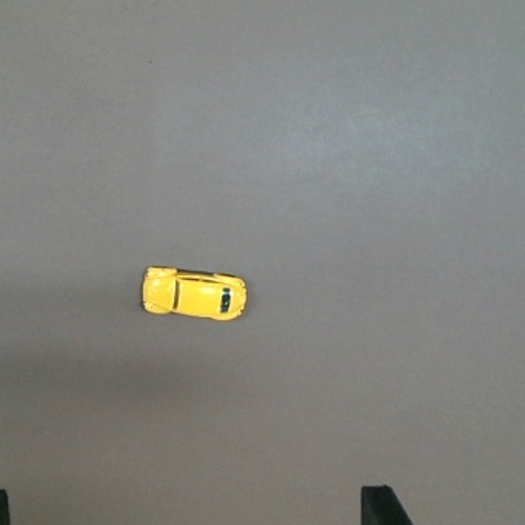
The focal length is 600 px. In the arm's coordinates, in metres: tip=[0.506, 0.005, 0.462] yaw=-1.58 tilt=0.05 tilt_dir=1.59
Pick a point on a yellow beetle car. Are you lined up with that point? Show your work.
Yellow beetle car: pixel (214, 296)
Going straight down, the gripper lands at: (233, 288)
Offset right in the image ≈ -0.018 m
Offset up in the image ≈ -0.007 m
Image right, in the arm's axes = (cos(yaw), sin(yaw)) = (cos(-1.58), sin(-1.58)) = (-0.009, -1.000)
Image up, in the arm's axes = (-sin(yaw), cos(yaw)) = (1.000, -0.009)
Move = offset right × image right + offset up × image up = -0.018 × (-0.009, -1.000) + (-0.007) × (1.000, -0.009) = (-0.007, 0.018) m
Target = tip + move = (0.506, 0.005) + (-0.007, 0.018) = (0.499, 0.023) m
Distance to move = √((-0.007)² + 0.018²) = 0.019 m
Lined up (within 0.02 m)? 0.019 < 0.02, so yes
